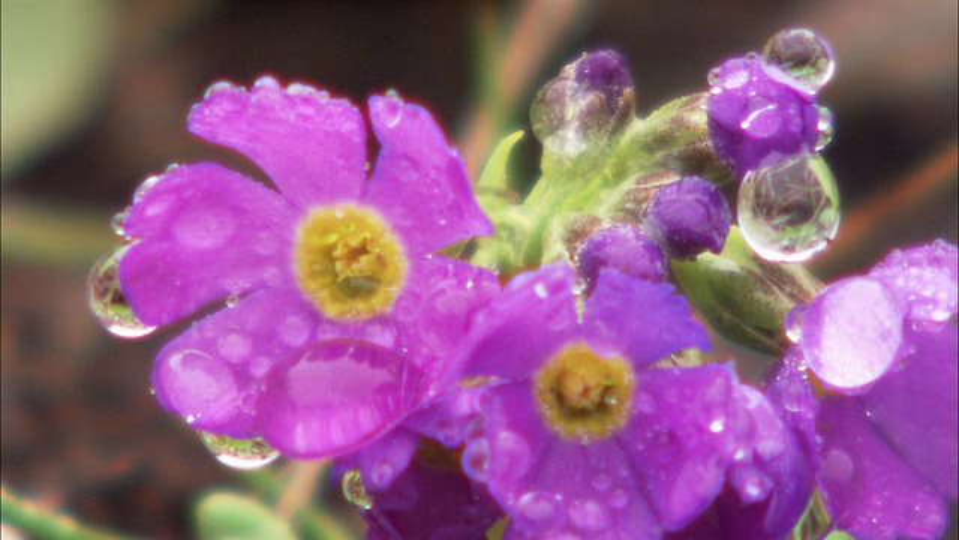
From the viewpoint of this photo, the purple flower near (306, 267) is 5.9 cm away.
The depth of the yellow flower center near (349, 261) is 6.1 cm.
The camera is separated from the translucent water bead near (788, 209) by 5.5 cm.
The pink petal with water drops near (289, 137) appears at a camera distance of 5.5 cm.
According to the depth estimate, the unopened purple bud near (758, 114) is 5.5 cm from the camera.
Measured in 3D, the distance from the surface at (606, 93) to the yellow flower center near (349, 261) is 1.1 cm.
